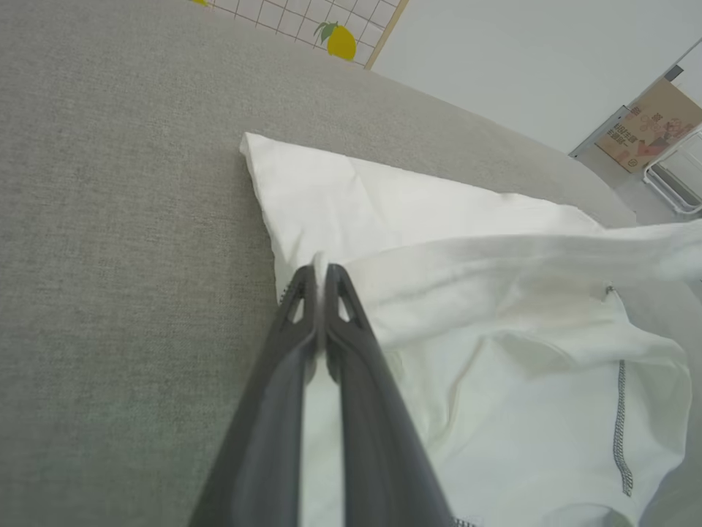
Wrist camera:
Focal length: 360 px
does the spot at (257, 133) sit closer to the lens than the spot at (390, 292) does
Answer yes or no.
no

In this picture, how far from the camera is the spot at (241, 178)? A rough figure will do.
8 inches

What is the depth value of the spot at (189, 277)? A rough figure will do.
6 inches

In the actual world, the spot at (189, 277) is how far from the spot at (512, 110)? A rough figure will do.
60 inches

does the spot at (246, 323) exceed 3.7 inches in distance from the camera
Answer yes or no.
yes

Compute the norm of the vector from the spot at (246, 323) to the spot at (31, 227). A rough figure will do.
4 inches

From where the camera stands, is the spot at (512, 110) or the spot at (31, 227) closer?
the spot at (31, 227)

